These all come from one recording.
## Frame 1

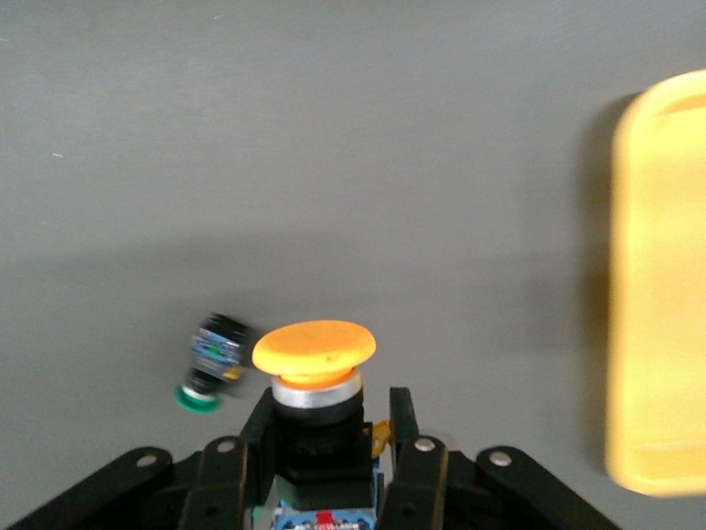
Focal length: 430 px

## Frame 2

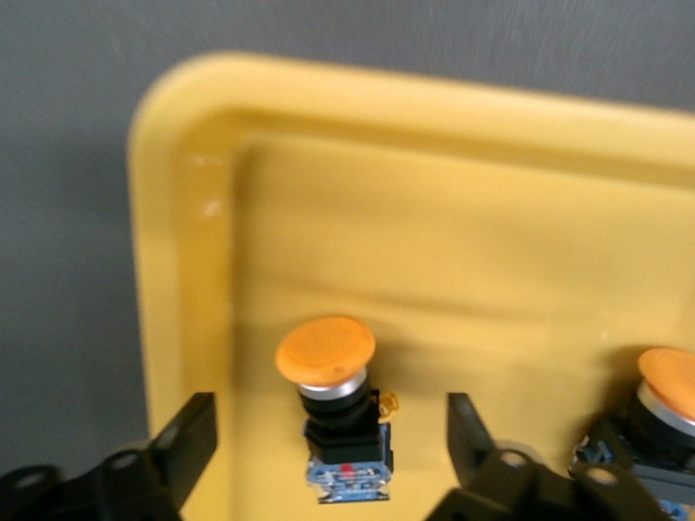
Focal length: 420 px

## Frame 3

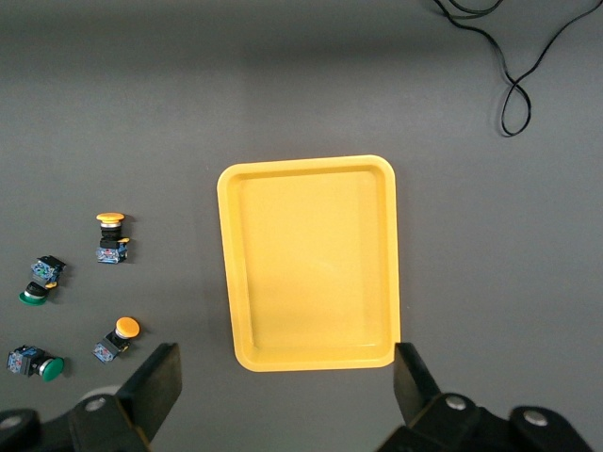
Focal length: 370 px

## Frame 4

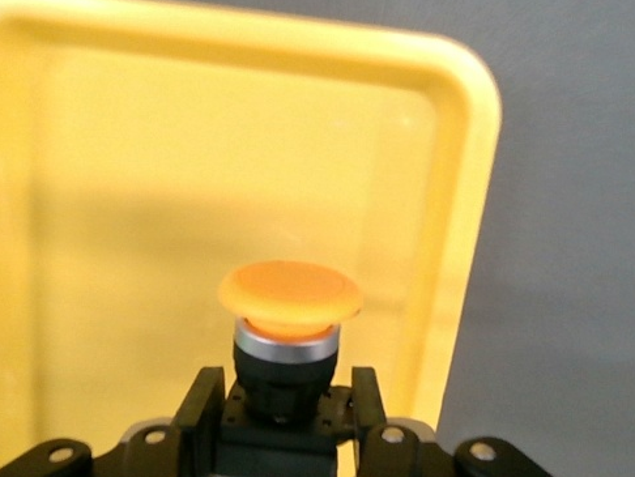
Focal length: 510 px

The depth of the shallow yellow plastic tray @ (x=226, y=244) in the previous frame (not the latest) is 561 mm.
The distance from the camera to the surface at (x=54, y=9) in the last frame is 230 mm.
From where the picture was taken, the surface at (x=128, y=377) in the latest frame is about 307 mm away.
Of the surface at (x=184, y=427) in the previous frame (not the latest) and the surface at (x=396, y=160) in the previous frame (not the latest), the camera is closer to the surface at (x=396, y=160) in the previous frame (not the latest).
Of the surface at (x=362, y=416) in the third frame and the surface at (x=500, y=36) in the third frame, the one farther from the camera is the surface at (x=362, y=416) in the third frame.
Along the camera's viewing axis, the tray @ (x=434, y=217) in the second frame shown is 166 mm out.
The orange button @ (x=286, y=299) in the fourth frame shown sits 125 mm from the camera.
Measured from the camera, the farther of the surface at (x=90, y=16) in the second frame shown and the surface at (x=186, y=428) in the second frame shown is the surface at (x=90, y=16) in the second frame shown.
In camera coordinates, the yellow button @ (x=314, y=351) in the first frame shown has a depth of 128 mm.
